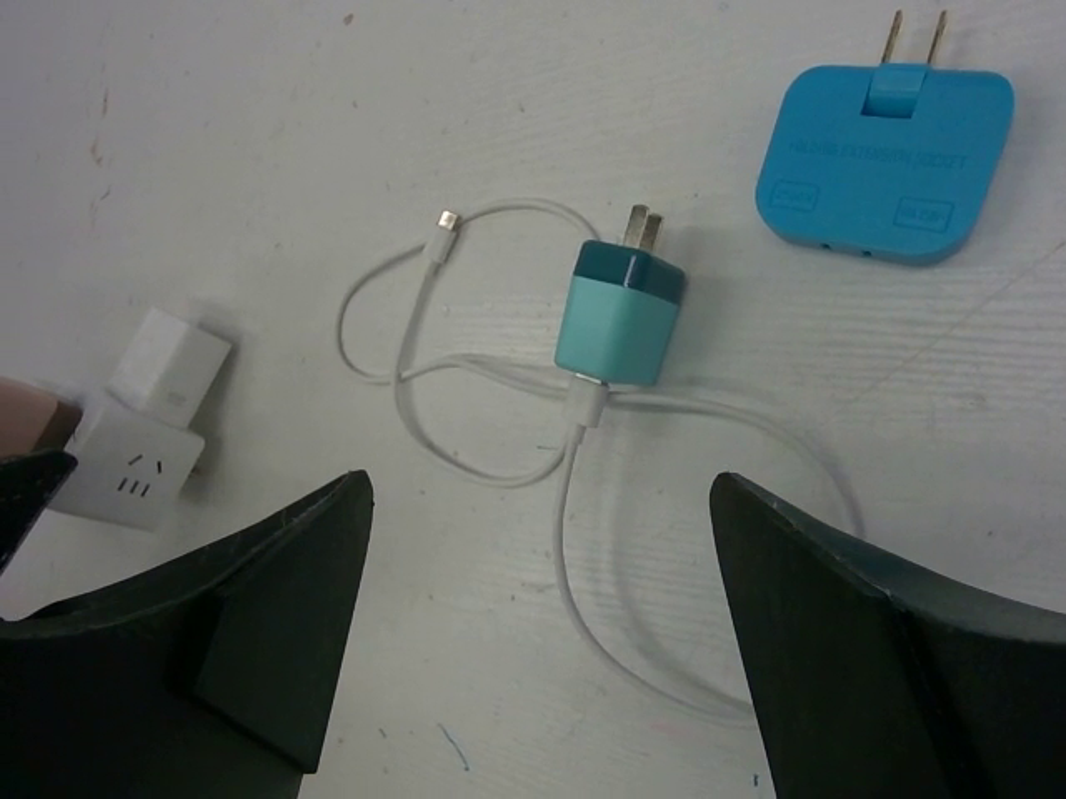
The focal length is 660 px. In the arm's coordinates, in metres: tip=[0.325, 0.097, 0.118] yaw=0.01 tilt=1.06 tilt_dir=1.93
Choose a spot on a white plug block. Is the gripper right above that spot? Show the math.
White plug block: pixel (135, 458)
Spot straight below the gripper: (696, 479)
Error right in the image ≈ -0.279 m
Error up in the image ≈ 0.010 m
Image right, in the arm's axes = (cos(yaw), sin(yaw)) = (cos(0.01), sin(0.01)) = (1.000, 0.010)
Image up, in the arm's axes = (-sin(yaw), cos(yaw)) = (-0.010, 1.000)
Move = error right × image right + error up × image up = -0.279 × (1.000, 0.010) + 0.010 × (-0.010, 1.000) = (-0.279, 0.007) m
New position = tip + move = (0.325, 0.097) + (-0.279, 0.007) = (0.046, 0.104) m
Length of the move = √((-0.279)² + 0.007²) = 0.279 m
Lined up (within 0.02 m)? 0.279 ≥ 0.02, so no
